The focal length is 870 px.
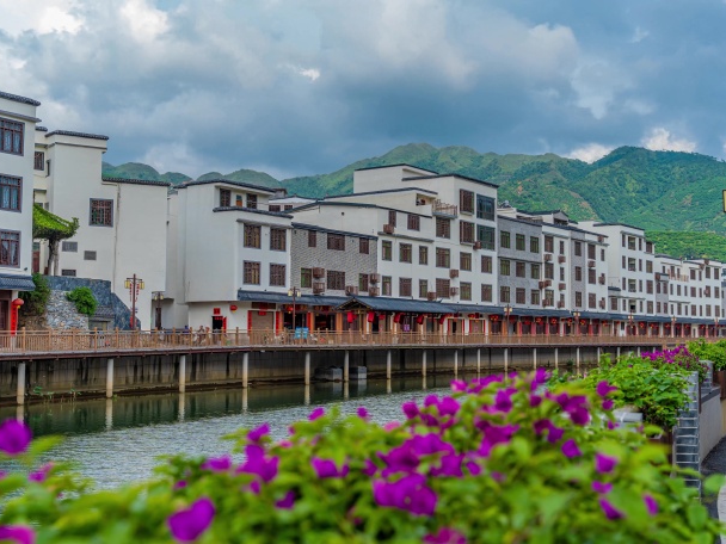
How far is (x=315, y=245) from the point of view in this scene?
201 feet

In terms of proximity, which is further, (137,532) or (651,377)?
(651,377)

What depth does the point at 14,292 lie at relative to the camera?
42.1m

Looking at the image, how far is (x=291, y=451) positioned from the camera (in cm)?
418

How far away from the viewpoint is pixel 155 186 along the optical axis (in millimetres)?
53857

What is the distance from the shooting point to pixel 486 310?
247 feet

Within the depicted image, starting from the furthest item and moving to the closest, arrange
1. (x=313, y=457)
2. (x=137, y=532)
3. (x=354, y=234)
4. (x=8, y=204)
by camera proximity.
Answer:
1. (x=354, y=234)
2. (x=8, y=204)
3. (x=313, y=457)
4. (x=137, y=532)

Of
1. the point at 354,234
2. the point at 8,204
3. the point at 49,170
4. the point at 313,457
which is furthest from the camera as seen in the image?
the point at 354,234

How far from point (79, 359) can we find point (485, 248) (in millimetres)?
43414

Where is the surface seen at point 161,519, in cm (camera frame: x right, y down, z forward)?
(-78, 97, 338)

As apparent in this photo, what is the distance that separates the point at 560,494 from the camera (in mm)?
3267

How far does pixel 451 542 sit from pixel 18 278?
41.9 meters

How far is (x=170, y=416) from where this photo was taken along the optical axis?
35.7 m

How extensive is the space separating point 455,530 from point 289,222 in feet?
182

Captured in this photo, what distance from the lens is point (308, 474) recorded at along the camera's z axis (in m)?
3.94

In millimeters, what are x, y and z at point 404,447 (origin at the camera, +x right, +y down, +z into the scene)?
(198, 847, 4164)

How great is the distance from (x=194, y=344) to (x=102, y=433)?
15.4 m

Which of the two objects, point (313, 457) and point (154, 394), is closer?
point (313, 457)

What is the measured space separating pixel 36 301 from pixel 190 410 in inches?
478

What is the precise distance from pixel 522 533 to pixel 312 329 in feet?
189

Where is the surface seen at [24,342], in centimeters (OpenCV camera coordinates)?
(-1399, 294, 3576)

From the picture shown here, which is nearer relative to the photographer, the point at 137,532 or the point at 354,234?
the point at 137,532

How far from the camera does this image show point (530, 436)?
184 inches
